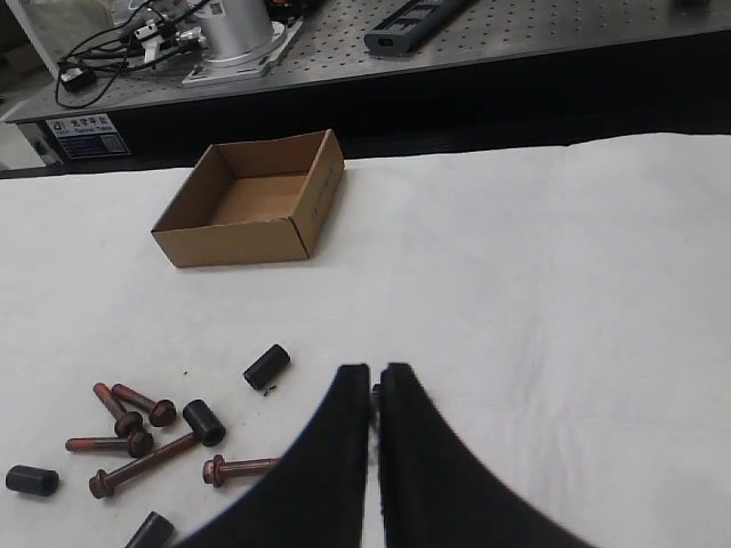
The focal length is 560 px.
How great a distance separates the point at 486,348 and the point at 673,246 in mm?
170

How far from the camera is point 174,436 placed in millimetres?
422

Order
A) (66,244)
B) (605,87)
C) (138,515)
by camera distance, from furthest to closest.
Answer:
(66,244) > (605,87) > (138,515)

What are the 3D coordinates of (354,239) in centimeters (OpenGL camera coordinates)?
(-1.7, 1.0, -54.3)

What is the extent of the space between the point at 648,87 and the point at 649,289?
267 millimetres

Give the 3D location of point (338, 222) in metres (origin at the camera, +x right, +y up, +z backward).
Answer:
(-0.035, 0.028, -0.572)

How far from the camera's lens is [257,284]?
0.53 meters

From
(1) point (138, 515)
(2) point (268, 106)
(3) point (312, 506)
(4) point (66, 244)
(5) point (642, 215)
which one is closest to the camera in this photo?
(3) point (312, 506)

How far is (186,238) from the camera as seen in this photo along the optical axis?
0.54 m

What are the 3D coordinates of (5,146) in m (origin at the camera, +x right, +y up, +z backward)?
(-0.589, 0.165, -0.906)

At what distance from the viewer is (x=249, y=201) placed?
63.4 cm

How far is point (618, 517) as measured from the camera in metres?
0.31

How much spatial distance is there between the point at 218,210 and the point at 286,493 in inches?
23.29

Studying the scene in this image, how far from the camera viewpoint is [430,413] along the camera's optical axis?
0.10m

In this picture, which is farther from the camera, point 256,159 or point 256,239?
point 256,159

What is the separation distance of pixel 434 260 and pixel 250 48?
480 millimetres

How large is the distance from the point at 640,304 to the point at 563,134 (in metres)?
0.25

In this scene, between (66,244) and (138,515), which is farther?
(66,244)

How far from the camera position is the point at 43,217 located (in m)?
0.75

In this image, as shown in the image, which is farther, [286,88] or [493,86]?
[286,88]

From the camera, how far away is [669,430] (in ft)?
1.09

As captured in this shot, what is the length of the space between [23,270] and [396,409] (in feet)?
2.29

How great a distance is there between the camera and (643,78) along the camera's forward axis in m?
0.57
